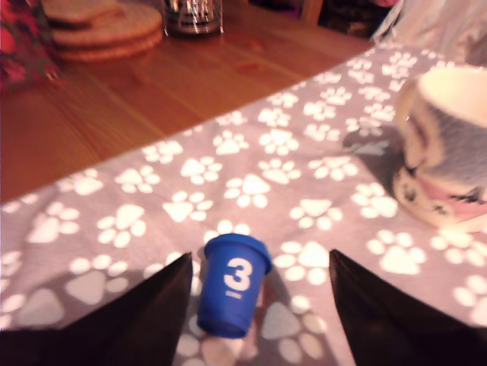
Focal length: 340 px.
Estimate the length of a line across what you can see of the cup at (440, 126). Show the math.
Physical size ~ 10.3 cm
Endpoints: (440, 67), (440, 227)
Apparent size = 227 - 67 = 160 px
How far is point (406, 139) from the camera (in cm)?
22.3
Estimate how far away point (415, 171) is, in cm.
21.8
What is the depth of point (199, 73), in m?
0.412
